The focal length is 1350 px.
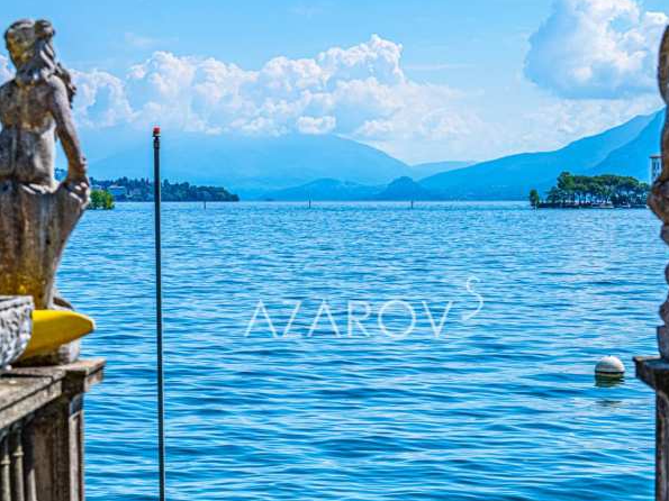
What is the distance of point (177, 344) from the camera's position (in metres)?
37.5

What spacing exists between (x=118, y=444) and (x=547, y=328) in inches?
890

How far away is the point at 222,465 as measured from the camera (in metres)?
20.9

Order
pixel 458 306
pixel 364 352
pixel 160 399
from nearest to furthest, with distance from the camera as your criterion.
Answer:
1. pixel 160 399
2. pixel 364 352
3. pixel 458 306

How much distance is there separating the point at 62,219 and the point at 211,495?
39.6ft

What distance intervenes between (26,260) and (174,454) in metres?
14.9

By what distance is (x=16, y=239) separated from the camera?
7.23m

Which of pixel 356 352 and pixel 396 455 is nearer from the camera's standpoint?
pixel 396 455

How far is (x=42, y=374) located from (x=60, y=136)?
4.84 ft

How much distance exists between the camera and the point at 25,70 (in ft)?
24.4

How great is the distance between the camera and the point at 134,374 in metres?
30.5

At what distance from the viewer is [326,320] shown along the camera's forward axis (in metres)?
45.7

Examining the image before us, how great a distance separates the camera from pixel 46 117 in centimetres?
744

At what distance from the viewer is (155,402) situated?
27005 mm

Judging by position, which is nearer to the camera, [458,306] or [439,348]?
[439,348]

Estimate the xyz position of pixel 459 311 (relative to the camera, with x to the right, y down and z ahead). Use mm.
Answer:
(4513, 2216, 48709)

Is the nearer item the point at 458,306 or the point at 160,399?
the point at 160,399

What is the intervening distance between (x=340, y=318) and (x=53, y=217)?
3944cm

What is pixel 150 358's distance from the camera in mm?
33331

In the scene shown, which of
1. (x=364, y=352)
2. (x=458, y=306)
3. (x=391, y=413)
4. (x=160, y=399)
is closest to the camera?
(x=160, y=399)

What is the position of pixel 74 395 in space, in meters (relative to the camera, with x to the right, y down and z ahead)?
(-1.36, 0.76, 7.09)

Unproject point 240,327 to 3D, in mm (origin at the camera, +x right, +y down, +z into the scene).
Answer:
(-2991, 2443, 42788)

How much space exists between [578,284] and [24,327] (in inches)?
2262
